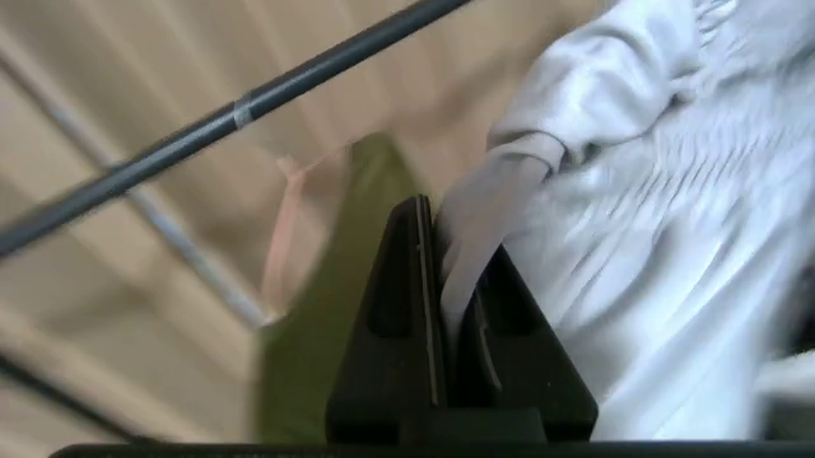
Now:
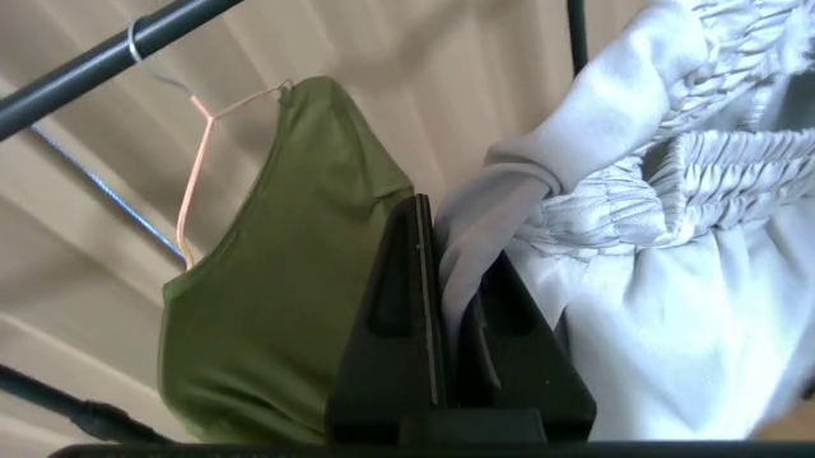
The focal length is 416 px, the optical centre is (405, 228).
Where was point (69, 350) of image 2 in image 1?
[117, 385]
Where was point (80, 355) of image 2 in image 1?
[127, 390]
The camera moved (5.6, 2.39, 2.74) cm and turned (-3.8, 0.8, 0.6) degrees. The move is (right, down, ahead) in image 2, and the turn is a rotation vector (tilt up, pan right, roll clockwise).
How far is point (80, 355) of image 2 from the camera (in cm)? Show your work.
Match in image 1: (127, 390)
Lens distortion: small
With the camera's turn undone = (127, 390) rotated by (3.8, -0.8, -0.6) degrees = (127, 363)
Disparity in x = 127 - 80 = 47 px
Pixels from centre = 127 - 405 = -278 px
Depth = (focal length * move right - pixels from centre * move ahead) / disparity = (416 * 5.6 - (-278) * 2.74) / 47 = (2329.6 - (-761.72)) / 47 = 3091.32 / 47 = 65.8 cm
